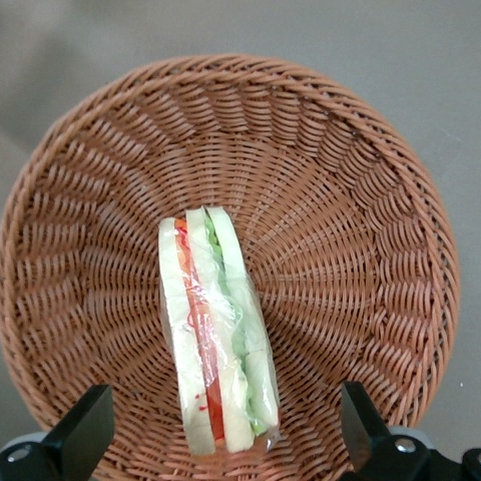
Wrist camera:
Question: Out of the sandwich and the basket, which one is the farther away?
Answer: That's the basket.

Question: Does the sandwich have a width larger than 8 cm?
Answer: no

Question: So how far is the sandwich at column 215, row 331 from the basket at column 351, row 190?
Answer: About 14.2 cm, straight-line.

